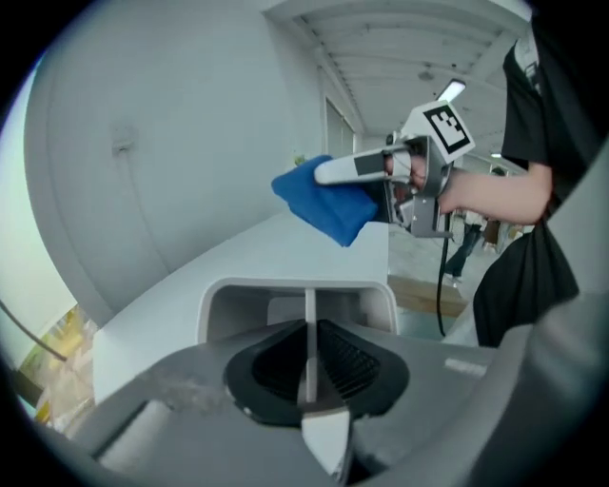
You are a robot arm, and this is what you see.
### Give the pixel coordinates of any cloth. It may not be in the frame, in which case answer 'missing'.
<327, 205>

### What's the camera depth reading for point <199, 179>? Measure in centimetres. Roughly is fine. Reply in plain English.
The camera depth at point <199, 179> is 51 cm.

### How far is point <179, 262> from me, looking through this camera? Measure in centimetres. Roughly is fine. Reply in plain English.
Looking through the camera, point <179, 262> is about 50 cm away.

